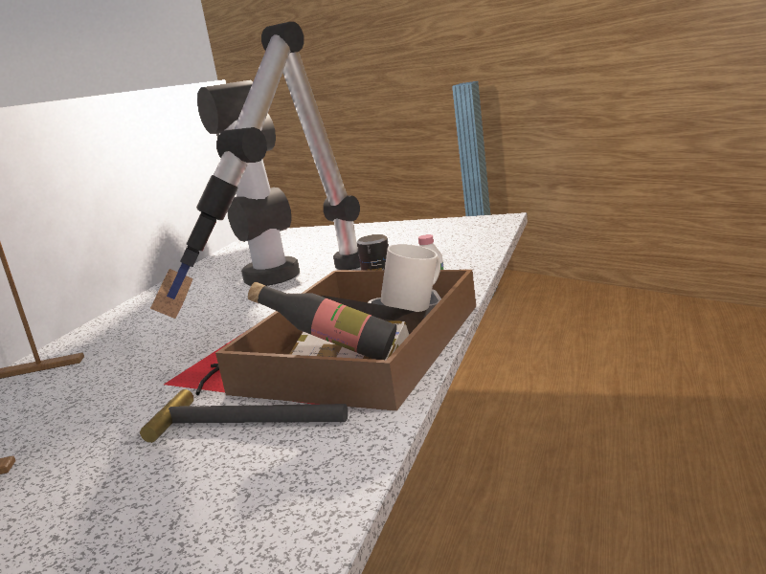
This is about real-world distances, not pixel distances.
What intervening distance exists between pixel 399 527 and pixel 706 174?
6.982 ft

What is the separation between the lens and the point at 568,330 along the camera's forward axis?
3.040 meters

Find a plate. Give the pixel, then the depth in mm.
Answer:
(372,308), 1053 mm

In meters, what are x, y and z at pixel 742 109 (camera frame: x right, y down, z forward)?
(1.511, -0.746, 2.775)

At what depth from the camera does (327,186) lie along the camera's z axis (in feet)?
5.126

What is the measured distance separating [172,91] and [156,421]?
1187mm

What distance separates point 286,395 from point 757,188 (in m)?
2.597

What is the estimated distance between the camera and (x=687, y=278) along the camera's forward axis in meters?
3.189

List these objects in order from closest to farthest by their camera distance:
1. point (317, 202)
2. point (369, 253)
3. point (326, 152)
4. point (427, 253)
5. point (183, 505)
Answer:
1. point (183, 505)
2. point (427, 253)
3. point (369, 253)
4. point (326, 152)
5. point (317, 202)

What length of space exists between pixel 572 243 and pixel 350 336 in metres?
2.867

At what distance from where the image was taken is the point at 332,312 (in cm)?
97.8

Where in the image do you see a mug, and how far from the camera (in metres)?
(409, 276), 1.102 metres

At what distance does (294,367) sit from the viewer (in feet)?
3.214

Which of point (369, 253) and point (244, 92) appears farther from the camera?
point (244, 92)

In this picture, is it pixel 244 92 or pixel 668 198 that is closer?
pixel 244 92

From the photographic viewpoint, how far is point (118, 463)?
90.5cm

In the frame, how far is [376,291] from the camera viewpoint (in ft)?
4.395

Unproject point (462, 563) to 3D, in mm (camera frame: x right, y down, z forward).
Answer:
(211, 731, 1743)

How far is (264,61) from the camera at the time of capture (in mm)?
1326
